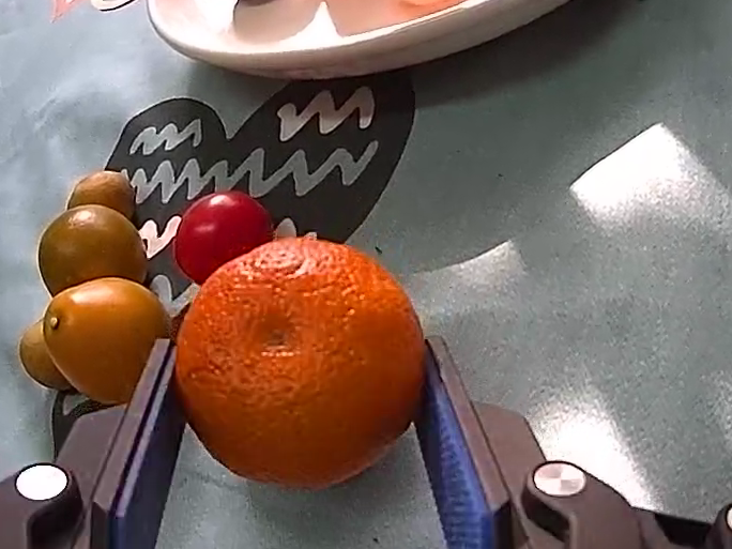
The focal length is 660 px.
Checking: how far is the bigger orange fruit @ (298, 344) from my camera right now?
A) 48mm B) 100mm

B) 100mm

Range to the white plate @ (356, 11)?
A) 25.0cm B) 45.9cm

A) 25.0cm

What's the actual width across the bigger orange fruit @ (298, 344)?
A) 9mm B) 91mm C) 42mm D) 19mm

C) 42mm

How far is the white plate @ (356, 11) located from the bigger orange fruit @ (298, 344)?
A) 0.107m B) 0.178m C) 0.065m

B) 0.178m

